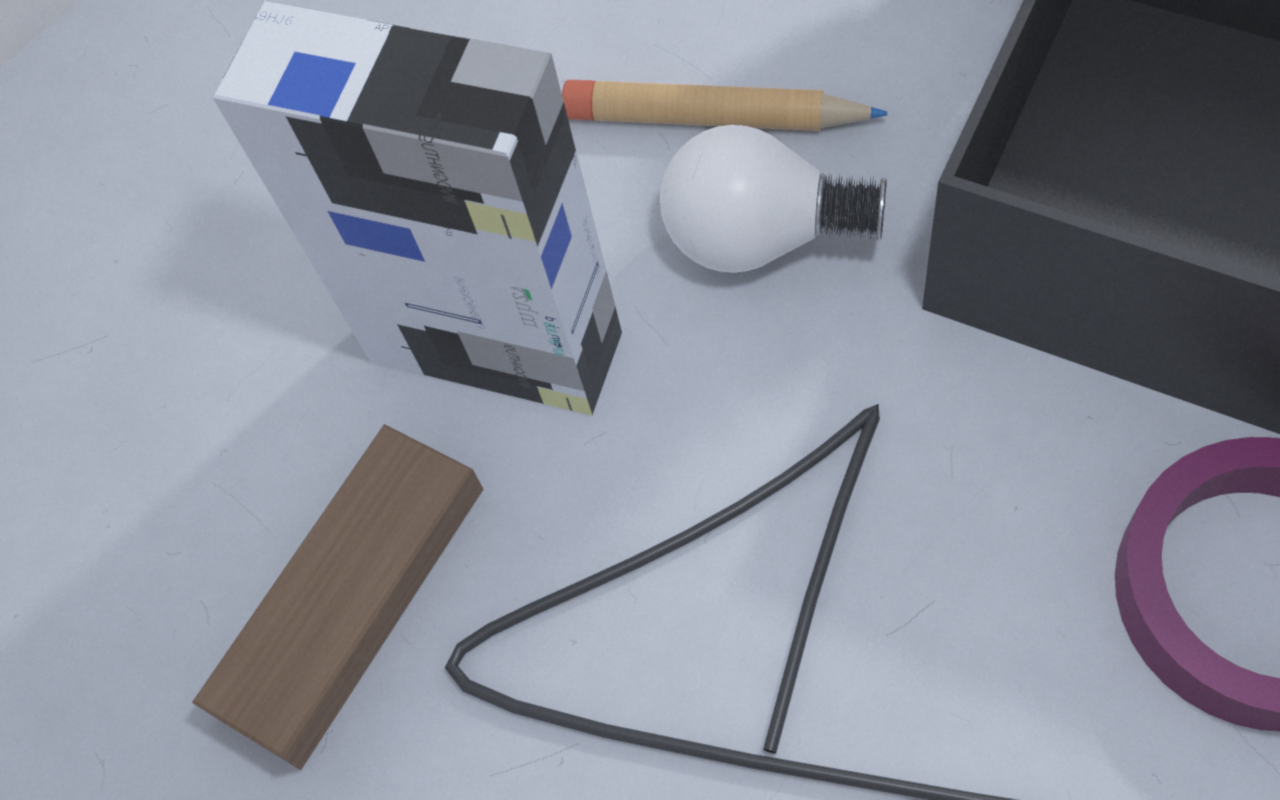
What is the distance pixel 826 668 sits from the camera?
1.689 ft

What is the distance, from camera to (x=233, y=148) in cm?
65.0

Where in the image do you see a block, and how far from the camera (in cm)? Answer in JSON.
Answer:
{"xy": [340, 596], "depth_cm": 52.4}

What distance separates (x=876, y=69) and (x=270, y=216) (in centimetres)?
27.3

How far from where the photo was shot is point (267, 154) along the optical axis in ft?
1.50

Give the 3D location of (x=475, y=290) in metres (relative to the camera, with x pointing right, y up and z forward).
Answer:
(-0.057, 0.038, 0.501)

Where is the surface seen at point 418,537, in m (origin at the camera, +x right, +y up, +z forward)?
(-0.082, -0.051, 0.531)

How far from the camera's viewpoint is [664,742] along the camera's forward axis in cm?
50.5

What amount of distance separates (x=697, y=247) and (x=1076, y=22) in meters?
0.21

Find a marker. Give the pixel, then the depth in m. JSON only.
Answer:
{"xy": [710, 105], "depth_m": 0.612}

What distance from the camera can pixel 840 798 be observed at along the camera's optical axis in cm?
49.4

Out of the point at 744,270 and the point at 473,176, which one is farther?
the point at 744,270

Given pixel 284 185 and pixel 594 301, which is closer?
pixel 284 185

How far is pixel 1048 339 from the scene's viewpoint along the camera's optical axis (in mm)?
551

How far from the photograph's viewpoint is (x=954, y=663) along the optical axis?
511 mm

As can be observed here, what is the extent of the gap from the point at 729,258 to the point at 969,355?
0.10 metres

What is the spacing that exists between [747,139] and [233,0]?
0.29 m

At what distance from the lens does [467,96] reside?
1.396ft
